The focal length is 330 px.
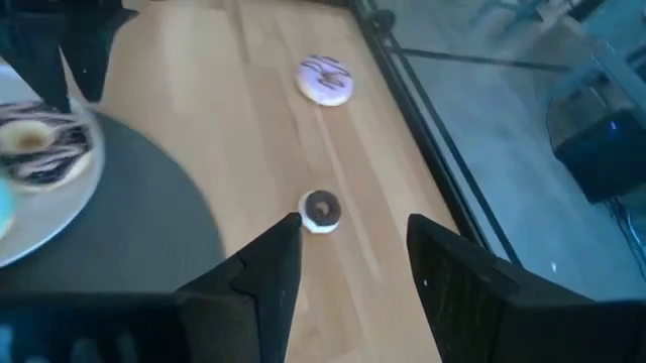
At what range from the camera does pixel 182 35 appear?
0.420 m

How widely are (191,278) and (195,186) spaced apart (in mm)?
93

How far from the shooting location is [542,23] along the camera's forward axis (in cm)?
326.1

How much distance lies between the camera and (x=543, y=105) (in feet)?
8.529

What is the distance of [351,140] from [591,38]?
3.653 m

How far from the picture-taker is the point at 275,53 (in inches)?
18.64

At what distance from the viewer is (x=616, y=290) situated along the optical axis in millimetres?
1872

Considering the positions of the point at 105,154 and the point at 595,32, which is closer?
the point at 105,154

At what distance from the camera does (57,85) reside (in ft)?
0.738

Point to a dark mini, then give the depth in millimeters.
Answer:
(322, 210), 360 millimeters

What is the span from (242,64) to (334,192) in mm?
213

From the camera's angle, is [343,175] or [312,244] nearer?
[312,244]

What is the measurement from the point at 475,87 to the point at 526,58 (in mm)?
1059

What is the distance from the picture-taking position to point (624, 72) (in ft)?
7.948

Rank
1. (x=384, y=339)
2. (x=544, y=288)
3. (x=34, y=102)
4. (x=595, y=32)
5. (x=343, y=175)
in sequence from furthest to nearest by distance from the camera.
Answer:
(x=595, y=32), (x=343, y=175), (x=384, y=339), (x=34, y=102), (x=544, y=288)

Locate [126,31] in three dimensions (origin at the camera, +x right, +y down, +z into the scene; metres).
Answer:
(-0.235, -0.180, 0.389)

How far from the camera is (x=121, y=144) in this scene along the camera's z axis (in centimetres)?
32.0

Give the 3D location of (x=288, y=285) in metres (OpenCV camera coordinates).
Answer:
(-0.010, 0.029, 0.091)

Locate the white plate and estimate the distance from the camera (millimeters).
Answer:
[61,218], 256 millimeters
